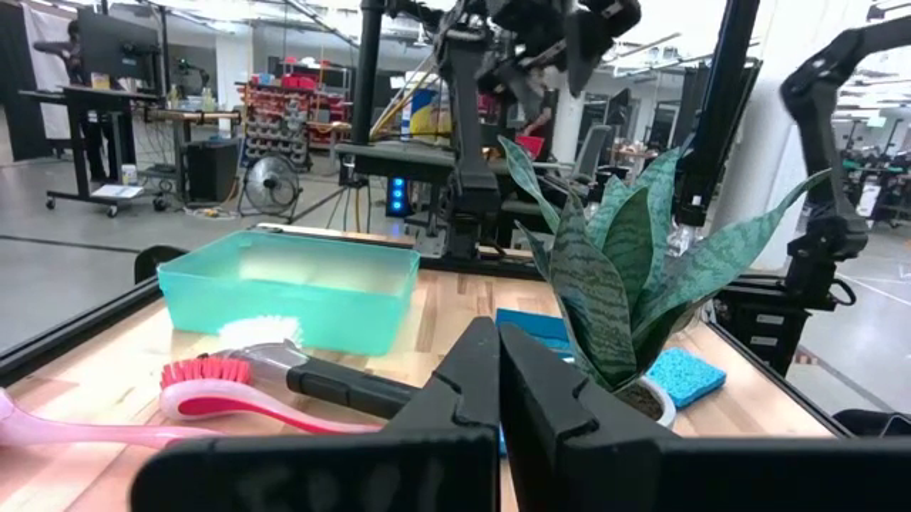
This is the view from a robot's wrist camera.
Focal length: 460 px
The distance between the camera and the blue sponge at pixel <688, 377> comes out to 48.1 cm.
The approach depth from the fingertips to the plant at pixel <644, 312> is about 17.4 cm.
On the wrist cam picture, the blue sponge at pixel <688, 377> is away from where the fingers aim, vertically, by 22.5 cm down.
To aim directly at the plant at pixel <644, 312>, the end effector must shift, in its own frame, down.
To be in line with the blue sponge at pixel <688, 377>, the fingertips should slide 22.9 cm to the right.
